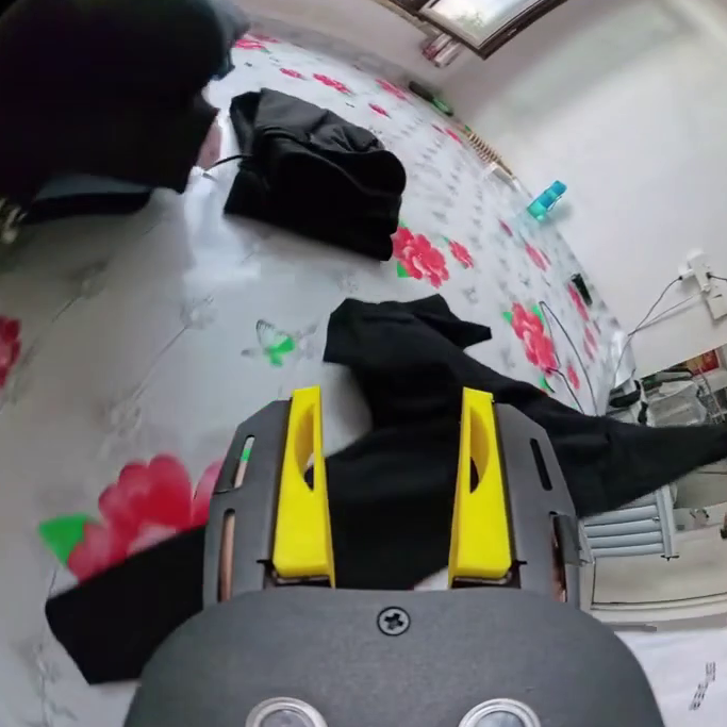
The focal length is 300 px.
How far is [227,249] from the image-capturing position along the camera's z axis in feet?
1.112

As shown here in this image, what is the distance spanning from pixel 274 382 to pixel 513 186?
169.9 centimetres

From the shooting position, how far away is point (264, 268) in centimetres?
35.6

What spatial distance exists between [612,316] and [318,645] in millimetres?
1768

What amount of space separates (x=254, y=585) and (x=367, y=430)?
0.917 feet

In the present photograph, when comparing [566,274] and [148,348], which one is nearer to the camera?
[148,348]

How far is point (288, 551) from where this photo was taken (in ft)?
0.202

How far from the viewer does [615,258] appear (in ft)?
3.750

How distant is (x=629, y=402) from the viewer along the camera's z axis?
106.2cm

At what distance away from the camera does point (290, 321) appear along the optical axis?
344 millimetres

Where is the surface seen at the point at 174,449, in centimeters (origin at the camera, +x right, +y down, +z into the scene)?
(-16.9, 7.1, 23.0)

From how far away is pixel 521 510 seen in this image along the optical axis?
0.065m

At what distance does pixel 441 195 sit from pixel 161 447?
33.60 inches

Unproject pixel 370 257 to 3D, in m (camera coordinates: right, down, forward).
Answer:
(0.010, -0.171, 0.469)

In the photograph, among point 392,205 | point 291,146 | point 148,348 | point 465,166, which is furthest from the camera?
point 465,166

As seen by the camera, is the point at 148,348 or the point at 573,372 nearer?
the point at 148,348

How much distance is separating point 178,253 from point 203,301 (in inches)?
2.90

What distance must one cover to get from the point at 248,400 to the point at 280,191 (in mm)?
274

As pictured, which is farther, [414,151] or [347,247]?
[414,151]

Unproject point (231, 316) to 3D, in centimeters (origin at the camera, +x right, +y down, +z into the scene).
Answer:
(-14.3, -5.2, 31.0)

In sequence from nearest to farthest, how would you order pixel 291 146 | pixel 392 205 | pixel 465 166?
pixel 291 146
pixel 392 205
pixel 465 166

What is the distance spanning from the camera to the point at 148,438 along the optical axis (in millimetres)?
222

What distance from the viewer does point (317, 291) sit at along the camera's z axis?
385 millimetres
